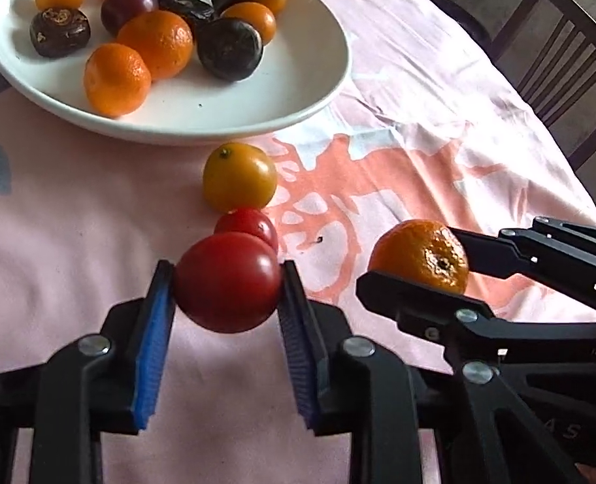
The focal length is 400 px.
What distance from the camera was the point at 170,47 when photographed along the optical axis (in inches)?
7.59

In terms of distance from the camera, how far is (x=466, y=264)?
0.16m

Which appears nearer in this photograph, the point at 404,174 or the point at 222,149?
the point at 222,149

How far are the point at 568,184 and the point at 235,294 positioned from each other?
0.38 meters

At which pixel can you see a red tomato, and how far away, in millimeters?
(227, 281), 105 millimeters

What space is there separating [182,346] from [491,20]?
5.403 feet

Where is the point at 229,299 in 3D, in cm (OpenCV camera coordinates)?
(-1.8, 1.6, 10.6)

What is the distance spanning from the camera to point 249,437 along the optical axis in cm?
15.5

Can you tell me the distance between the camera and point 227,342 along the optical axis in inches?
6.73

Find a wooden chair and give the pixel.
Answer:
(563,60)

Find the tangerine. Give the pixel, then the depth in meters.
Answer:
[420,255], 0.156 meters

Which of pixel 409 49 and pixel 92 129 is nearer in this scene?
pixel 92 129

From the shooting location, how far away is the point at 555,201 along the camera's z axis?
1.008 ft

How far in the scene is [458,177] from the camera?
275mm

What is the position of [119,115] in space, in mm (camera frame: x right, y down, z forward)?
(-91, -64, 184)

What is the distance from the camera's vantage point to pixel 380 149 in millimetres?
265

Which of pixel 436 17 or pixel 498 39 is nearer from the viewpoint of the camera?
pixel 436 17

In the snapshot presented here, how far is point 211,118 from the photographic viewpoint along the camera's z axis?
0.22m

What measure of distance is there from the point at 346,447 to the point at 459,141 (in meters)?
0.23

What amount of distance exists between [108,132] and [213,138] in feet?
0.16
